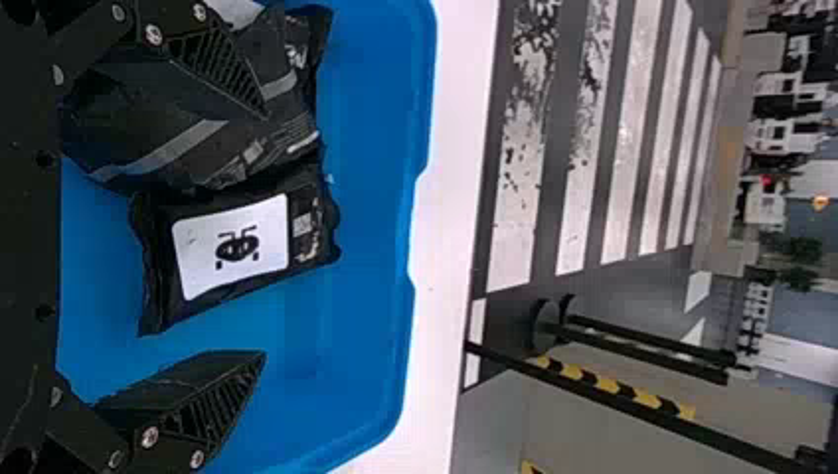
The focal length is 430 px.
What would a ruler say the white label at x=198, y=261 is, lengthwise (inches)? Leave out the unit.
2.4

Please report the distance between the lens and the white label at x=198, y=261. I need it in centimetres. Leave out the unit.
23.1

